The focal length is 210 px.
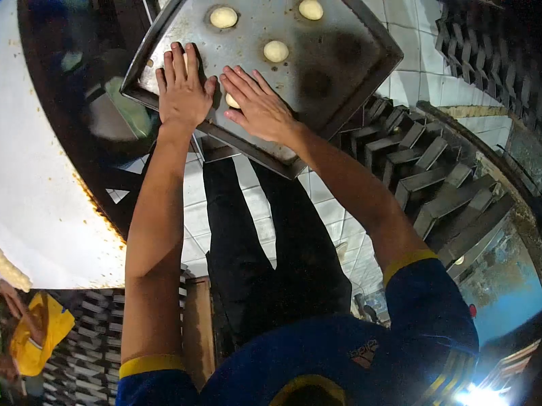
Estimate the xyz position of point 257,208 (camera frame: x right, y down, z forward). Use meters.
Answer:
(-0.091, 0.038, 1.444)

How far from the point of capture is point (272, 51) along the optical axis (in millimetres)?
343

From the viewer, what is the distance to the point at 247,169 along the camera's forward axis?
1255 mm

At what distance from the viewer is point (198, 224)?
1408 millimetres

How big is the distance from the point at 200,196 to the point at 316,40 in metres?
1.096

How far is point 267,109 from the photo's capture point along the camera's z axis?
39.2 cm

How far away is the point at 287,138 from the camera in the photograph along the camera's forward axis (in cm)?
39.3

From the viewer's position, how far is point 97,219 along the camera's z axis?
26.1 centimetres

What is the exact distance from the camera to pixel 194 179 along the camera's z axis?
1166mm

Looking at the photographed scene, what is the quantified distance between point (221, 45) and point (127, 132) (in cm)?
34.2

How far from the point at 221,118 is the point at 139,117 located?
0.248 meters

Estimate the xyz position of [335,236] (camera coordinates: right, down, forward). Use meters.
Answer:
(0.581, 0.291, 1.809)

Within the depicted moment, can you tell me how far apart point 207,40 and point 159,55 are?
103mm

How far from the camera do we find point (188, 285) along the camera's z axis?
1670 mm

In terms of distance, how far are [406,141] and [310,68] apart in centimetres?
51.7

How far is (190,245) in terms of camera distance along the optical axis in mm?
1488

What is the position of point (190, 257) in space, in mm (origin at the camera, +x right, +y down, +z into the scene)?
(-643, 445, 1585)
